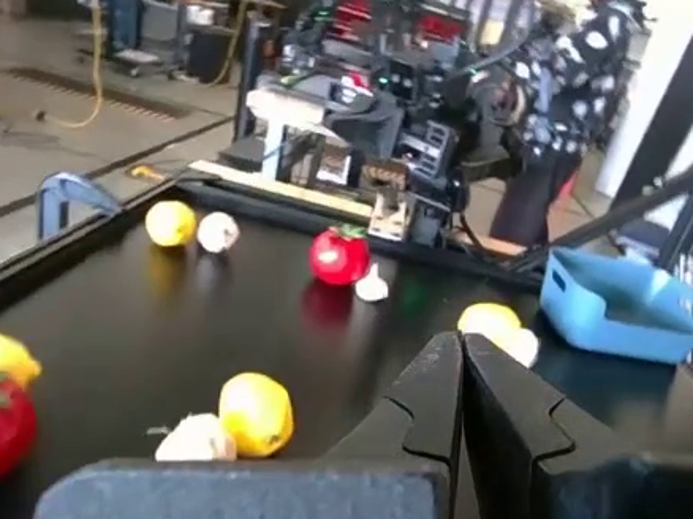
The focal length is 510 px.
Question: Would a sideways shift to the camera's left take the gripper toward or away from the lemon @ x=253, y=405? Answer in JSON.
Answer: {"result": "toward"}

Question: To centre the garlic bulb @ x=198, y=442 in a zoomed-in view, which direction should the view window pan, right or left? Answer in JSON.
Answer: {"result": "left"}

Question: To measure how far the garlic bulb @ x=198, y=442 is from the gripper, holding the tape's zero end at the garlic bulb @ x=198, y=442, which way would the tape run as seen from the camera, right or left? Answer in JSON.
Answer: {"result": "right"}

